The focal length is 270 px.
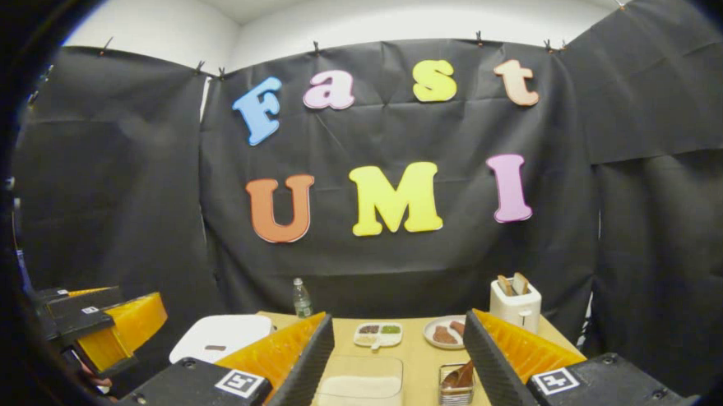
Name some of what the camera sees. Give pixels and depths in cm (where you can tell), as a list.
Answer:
- toaster [515,301]: 58.0 cm
- clear rice tray [360,396]
- chopstick holder [455,389]: 37.2 cm
- bottle [301,297]: 84.7 cm
- plate [445,334]: 69.8 cm

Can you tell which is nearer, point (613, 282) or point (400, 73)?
point (613, 282)

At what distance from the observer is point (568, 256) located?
826 mm

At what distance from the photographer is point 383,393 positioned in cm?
44.8

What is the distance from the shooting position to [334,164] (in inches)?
41.61

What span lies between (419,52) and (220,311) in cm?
167.6

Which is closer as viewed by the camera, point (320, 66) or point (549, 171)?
point (549, 171)

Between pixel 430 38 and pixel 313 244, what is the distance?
4.119 ft

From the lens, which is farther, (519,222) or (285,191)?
(285,191)

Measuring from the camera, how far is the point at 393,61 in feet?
3.444

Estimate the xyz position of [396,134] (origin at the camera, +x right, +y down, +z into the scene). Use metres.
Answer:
(0.135, -0.319, 1.033)

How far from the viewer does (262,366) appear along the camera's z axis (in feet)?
0.259

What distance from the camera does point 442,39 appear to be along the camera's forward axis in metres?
1.029

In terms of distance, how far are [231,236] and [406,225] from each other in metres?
0.760

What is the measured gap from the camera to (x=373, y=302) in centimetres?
97.1

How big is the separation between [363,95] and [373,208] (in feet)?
1.830

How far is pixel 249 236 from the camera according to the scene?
105.8 centimetres

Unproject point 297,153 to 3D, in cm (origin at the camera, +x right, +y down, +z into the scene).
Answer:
(-27.2, -23.7, 106.4)
